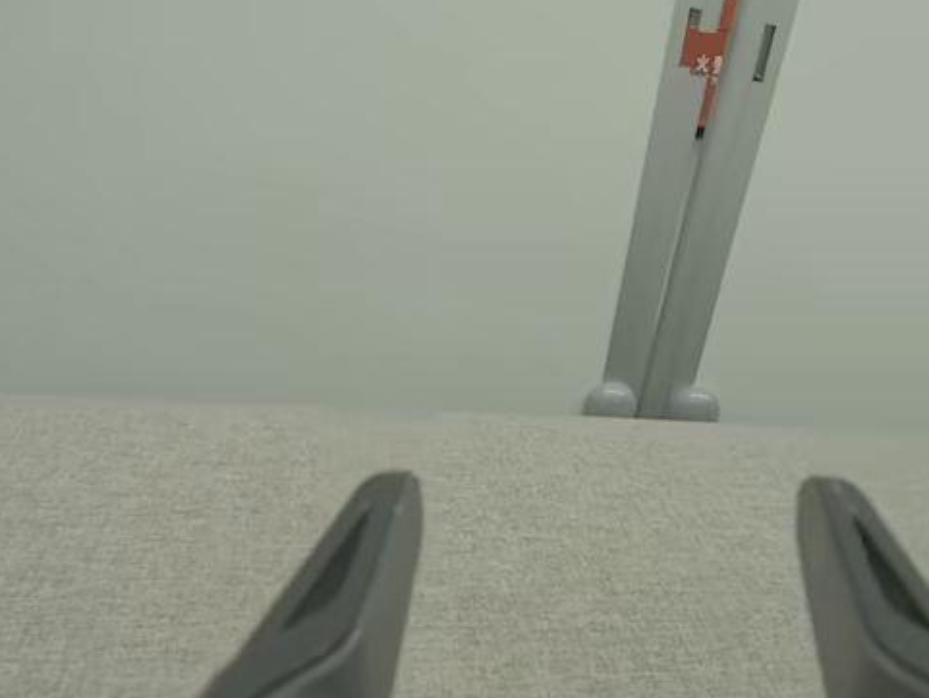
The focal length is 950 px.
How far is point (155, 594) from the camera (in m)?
0.255
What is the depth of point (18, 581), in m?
0.253
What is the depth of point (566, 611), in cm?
27.3
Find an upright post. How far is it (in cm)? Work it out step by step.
Position in the image: (711, 176)
Edges: (657, 89), (769, 113)
Size in pixels = sqrt((769 - 657)**2 + (113 - 89)**2) = 115 px
True size ~ 7.7 cm
Depth = focal length * true size / size in pixels = 950 * 7.7 / 115 = 63.6 cm
